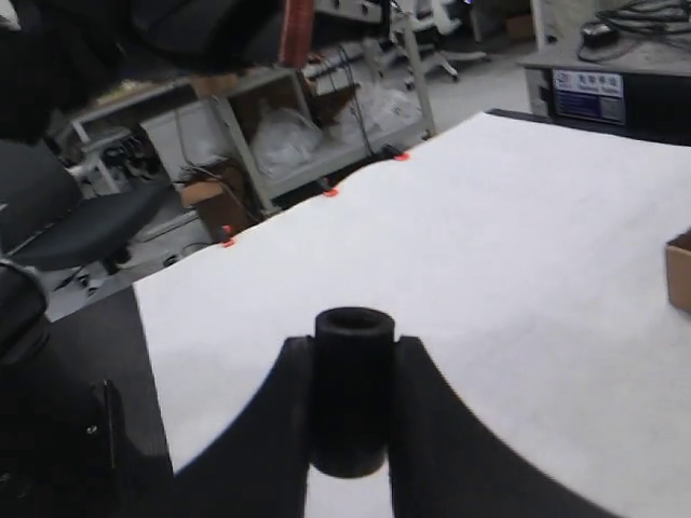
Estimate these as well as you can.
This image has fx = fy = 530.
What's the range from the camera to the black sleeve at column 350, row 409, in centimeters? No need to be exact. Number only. 10
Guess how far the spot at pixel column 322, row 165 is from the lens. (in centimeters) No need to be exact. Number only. 281
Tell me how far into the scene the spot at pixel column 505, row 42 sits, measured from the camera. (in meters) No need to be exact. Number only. 4.64
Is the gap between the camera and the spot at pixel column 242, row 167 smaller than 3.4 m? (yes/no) Yes.
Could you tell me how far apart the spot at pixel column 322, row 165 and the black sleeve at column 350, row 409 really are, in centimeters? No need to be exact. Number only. 274
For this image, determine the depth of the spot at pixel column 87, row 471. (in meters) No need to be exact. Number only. 0.41
